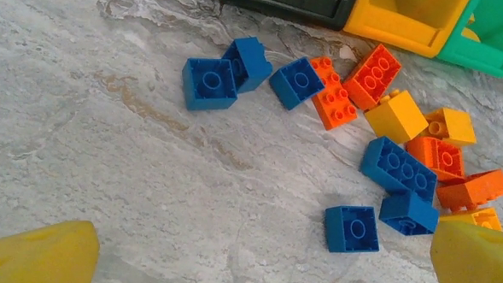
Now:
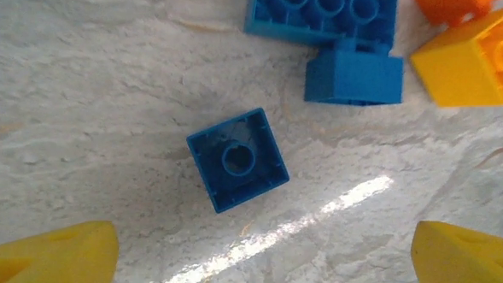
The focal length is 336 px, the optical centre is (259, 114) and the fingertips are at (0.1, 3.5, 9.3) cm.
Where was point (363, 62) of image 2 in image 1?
[422, 204]
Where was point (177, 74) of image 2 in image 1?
[325, 177]
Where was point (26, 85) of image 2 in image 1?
[260, 149]
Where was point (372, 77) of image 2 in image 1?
[426, 213]
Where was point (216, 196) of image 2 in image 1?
[346, 242]
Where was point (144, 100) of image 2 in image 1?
[307, 182]
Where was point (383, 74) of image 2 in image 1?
[430, 215]
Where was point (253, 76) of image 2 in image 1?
[357, 194]
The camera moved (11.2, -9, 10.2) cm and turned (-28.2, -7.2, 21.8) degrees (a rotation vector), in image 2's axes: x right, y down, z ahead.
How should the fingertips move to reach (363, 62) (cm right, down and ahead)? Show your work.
Same point in image 1: (422, 204)
Lens distortion: small
With the camera's turn undone = (422, 204) rotated by (28.2, 7.2, -21.8) degrees = (477, -45)
Disparity in x = 477 - 363 = 114 px
Pixels from centre = 477 - 259 = 218 px
Depth = (focal length * move right - pixels from centre * move ahead) / disparity = (336 * 11.2 - 218 * 10.2) / 114 = (3763.2 - 2223.6) / 114 = 1539.6 / 114 = 13.5 cm
Right of the camera = (x - centre x) * depth / focal length = (363 - 259) * 13.5 / 336 = 4.2 cm
Down from the camera = (y - centre y) * depth / focal length = (62 - 114) * 13.5 / 336 = -2.1 cm
From the fingertips = (right, down, depth) - fingertips = (4.2, -2.1, 13.5) - (0.1, 3.5, 9.3) = (4.1, -5.6, 4.2) cm
Would closing now pinch that exact spot? no
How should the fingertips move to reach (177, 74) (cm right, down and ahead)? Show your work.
Same point in image 1: (325, 177)
Lens distortion: small
With the camera's turn undone = (325, 177) rotated by (28.2, 7.2, -21.8) degrees = (362, -31)
Disparity in x = 362 - 177 = 185 px
Pixels from centre = 362 - 259 = 103 px
Depth = (focal length * move right - pixels from centre * move ahead) / disparity = (336 * 11.2 - 103 * 10.2) / 185 = (3763.2 - 1050.6) / 185 = 2712.6 / 185 = 14.7 cm
Right of the camera = (x - centre x) * depth / focal length = (177 - 259) * 14.7 / 336 = -3.6 cm
Down from the camera = (y - centre y) * depth / focal length = (74 - 114) * 14.7 / 336 = -1.8 cm
From the fingertips = (right, down, depth) - fingertips = (-3.6, -1.8, 14.7) - (0.1, 3.5, 9.3) = (-3.7, -5.3, 5.4) cm
Would closing now pinch that exact spot? no
